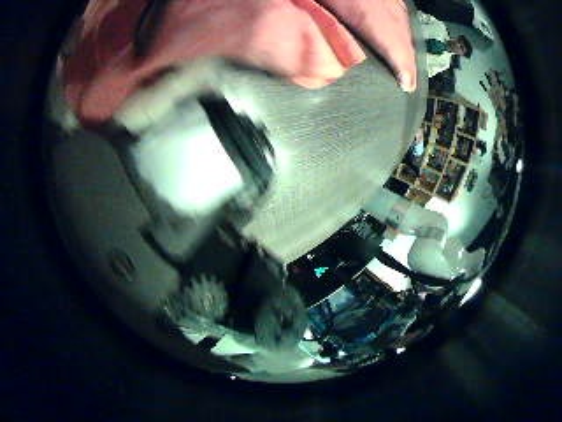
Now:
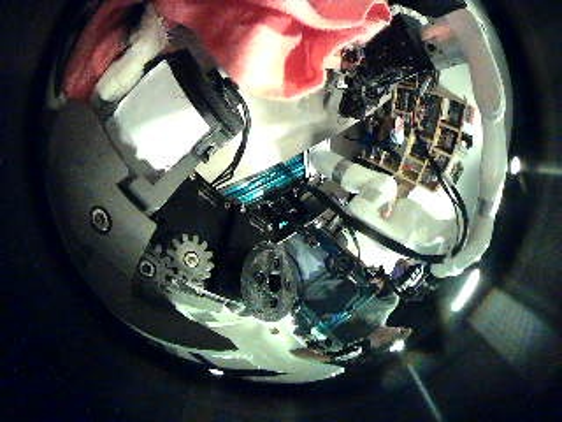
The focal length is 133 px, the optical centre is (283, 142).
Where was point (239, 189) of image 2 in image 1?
hidden
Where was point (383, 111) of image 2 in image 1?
hidden
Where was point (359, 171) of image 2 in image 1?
[417, 214]
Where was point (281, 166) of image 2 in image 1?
hidden
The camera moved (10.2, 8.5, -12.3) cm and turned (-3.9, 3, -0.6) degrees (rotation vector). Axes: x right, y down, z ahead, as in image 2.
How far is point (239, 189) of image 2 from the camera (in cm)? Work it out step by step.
Match in image 1: hidden, so can't triangulate
Depth ≈ 39.8 cm
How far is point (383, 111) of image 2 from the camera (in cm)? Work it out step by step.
Match in image 1: hidden, so can't triangulate
Depth ≈ 186.5 cm
